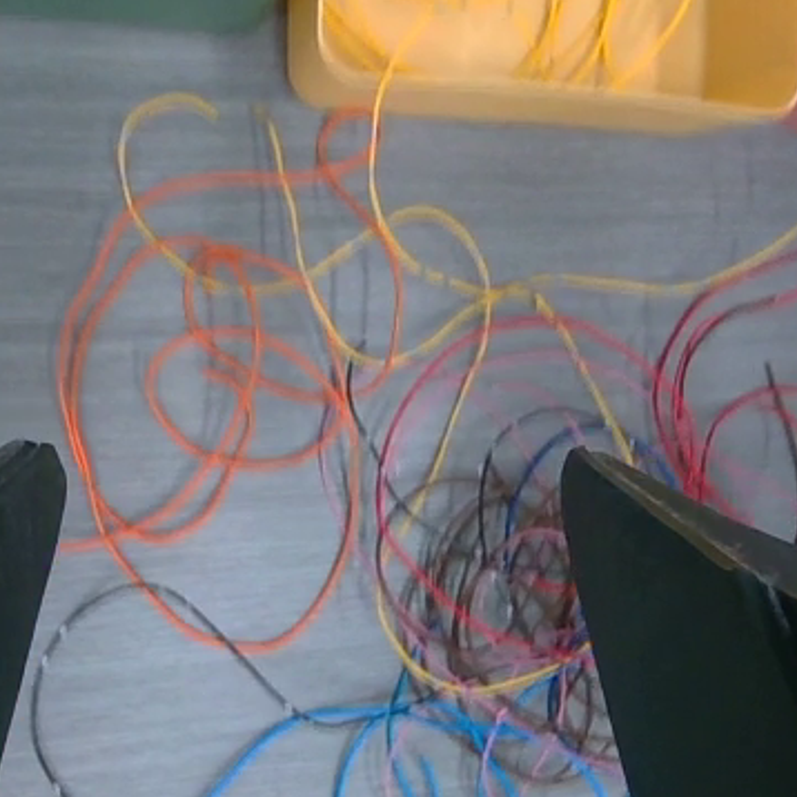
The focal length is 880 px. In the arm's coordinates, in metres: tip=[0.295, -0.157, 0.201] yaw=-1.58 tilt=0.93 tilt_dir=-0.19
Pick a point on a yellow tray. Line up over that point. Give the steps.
Yellow tray: pixel (731, 67)
Spot straight below the gripper: (198, 425)
Error right in the picture: about 0.207 m
Error up in the picture: about 0.142 m
Picture right, in the arm's axes = (cos(yaw), sin(yaw)) = (cos(-1.58), sin(-1.58)) = (-0.009, -1.000)
Picture up, in the arm's axes = (-sin(yaw), cos(yaw)) = (1.000, -0.009)
Move = error right * picture right + error up * picture up = 0.207 * (-0.009, -1.000) + 0.142 * (1.000, -0.009) = (0.140, -0.208) m
Goal = tip + move = (0.295, -0.157) + (0.140, -0.208) = (0.435, -0.365) m
Length of the move = sqrt(0.140^2 + (-0.208)^2) = 0.251 m
Already lined up (within 0.02 m)? 0.251 >= 0.02, so no
